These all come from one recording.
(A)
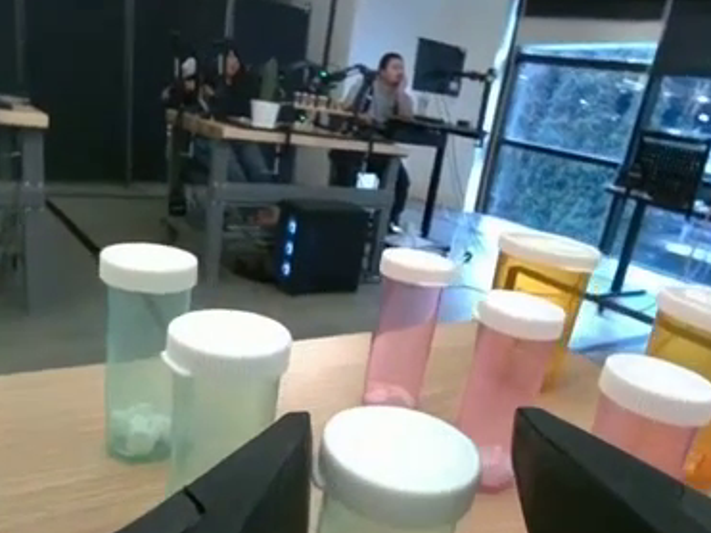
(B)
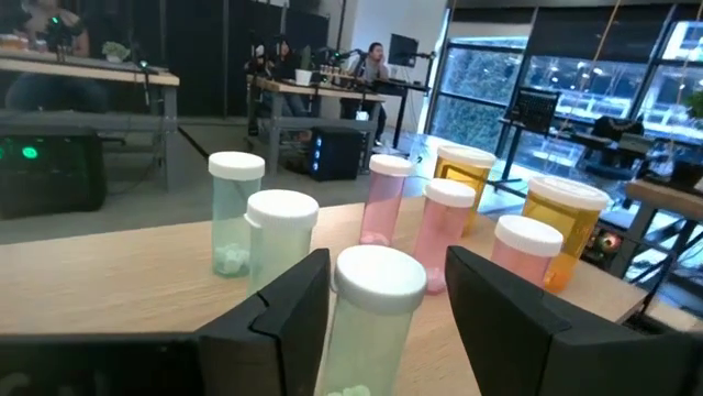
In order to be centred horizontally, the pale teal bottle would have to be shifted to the right.
